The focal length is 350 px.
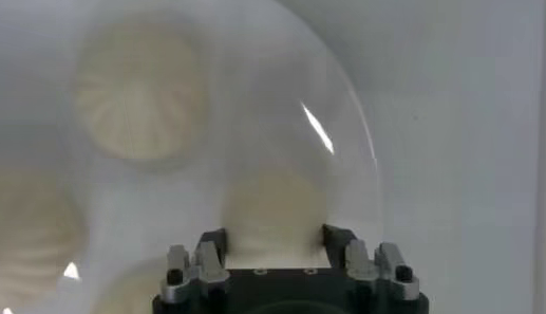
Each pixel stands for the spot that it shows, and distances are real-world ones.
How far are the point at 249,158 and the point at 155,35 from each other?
99 mm

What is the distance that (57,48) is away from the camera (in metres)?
0.20

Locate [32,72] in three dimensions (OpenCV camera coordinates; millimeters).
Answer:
(-139, -49, 194)

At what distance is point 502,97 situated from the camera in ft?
1.06

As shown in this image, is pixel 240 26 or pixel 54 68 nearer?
pixel 54 68

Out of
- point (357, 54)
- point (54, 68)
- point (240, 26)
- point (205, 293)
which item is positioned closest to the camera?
point (205, 293)

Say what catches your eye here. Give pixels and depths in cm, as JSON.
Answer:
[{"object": "plate", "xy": [343, 114], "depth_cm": 24.5}]

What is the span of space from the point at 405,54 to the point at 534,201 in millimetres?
201

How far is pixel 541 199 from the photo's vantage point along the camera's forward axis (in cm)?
34.5

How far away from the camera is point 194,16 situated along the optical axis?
8.55 inches

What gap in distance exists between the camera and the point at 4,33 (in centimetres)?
18.4

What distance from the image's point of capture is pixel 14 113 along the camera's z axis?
0.19 meters

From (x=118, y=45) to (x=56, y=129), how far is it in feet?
0.20

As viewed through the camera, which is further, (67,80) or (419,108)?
(419,108)

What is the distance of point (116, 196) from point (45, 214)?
4.0 centimetres

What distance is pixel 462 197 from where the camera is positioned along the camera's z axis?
0.31m

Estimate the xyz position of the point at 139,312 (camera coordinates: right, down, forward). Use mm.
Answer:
(-96, 111, 245)

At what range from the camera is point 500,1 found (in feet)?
1.04
